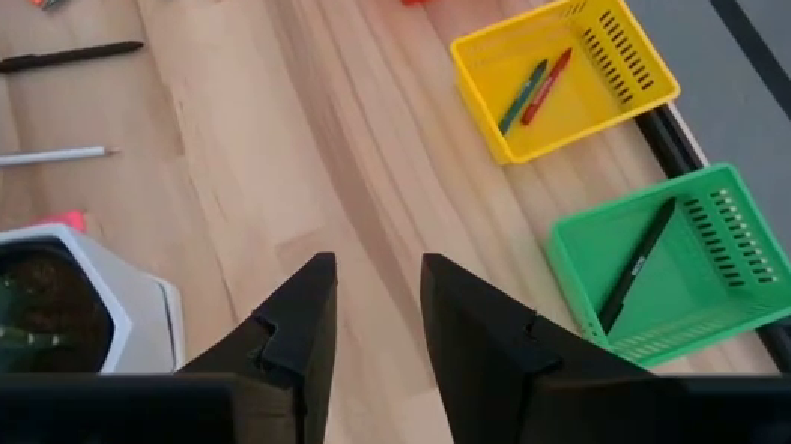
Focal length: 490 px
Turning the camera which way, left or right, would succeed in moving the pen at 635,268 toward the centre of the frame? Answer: Right.
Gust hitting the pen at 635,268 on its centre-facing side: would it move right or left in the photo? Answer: Right.
